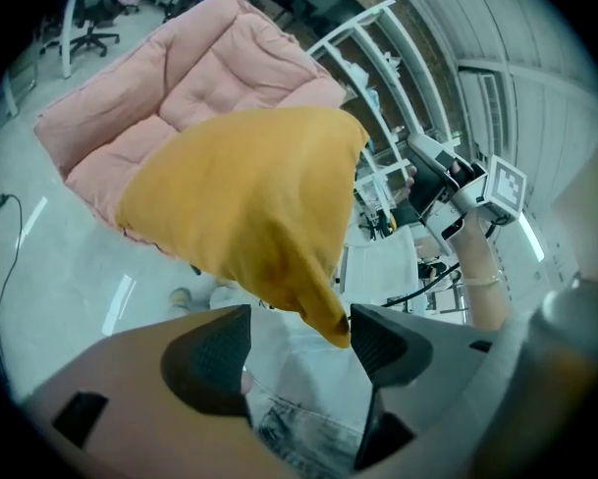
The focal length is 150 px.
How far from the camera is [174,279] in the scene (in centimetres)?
62.0

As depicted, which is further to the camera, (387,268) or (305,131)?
(387,268)

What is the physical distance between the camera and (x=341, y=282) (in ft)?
3.289

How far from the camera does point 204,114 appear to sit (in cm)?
38.0

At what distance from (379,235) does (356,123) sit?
9.717ft

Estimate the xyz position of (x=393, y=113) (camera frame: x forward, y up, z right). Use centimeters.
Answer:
(170.7, 205.9, 153.5)

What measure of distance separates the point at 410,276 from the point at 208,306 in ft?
3.610

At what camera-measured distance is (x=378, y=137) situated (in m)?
2.132

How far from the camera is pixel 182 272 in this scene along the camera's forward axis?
2.152 feet

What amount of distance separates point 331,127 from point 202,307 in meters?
0.911

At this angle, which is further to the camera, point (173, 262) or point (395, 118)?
point (395, 118)

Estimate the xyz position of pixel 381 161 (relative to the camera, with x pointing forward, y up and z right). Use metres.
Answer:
(2.458, 1.520, 1.607)

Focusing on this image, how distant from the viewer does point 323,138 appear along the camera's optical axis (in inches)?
6.24

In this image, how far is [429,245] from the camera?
3.939 meters

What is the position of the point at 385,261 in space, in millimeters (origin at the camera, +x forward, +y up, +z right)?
(904, -151, 576)

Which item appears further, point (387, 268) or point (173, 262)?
point (387, 268)

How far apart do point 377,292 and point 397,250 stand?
297 millimetres

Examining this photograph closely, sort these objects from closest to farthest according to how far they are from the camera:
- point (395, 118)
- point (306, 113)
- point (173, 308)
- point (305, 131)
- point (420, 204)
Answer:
point (305, 131), point (306, 113), point (420, 204), point (173, 308), point (395, 118)

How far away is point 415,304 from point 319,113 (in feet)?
11.886

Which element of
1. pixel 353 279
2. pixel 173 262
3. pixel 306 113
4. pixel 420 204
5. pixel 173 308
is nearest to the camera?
pixel 306 113

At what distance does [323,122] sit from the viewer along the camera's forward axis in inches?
6.81

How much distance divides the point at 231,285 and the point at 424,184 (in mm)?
895

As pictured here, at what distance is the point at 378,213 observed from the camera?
2656 millimetres
